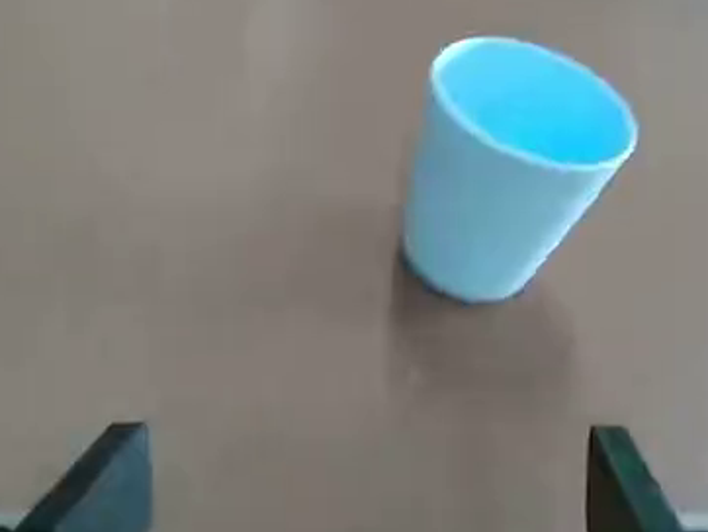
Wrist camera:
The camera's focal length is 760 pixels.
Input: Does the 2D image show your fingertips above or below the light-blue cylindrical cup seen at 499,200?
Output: below
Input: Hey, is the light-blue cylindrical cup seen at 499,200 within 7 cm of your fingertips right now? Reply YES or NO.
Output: NO
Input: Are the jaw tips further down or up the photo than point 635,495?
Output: up
